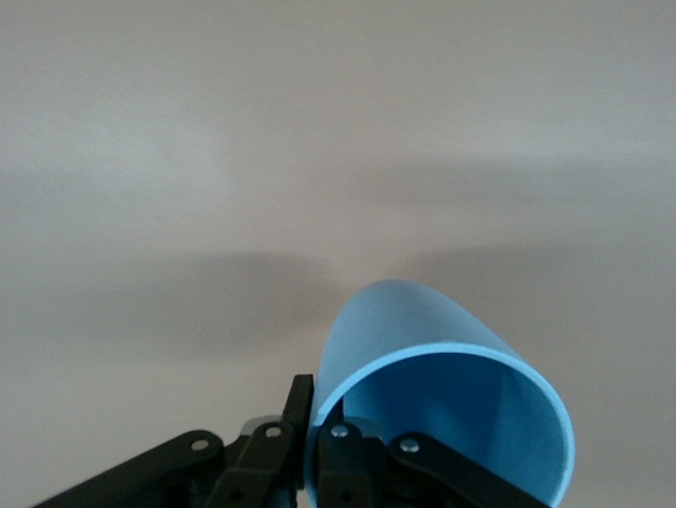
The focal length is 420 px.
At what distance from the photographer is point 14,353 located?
301 millimetres

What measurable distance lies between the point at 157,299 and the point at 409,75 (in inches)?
9.09

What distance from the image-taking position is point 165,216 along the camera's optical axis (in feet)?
0.943

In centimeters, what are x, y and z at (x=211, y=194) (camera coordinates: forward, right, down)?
(28.6, -8.6, -4.0)

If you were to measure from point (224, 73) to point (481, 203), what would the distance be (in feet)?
0.636

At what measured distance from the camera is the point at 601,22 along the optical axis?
27.6cm

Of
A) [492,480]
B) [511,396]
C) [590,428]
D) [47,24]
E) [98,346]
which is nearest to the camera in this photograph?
[492,480]

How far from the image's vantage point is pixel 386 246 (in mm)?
298

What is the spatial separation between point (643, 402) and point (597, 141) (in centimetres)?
21.1

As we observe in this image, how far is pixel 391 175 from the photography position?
0.947ft

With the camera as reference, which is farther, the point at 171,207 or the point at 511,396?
the point at 171,207

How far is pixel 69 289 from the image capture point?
0.294 meters

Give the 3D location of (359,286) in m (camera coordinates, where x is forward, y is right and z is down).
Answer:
(0.302, 0.016, 0.023)

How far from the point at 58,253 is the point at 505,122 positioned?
31.9 cm

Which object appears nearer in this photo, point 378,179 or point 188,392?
point 378,179

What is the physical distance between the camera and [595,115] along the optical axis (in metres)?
0.287

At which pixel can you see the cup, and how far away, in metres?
(406, 318), 0.149 metres

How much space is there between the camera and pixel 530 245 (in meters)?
0.302
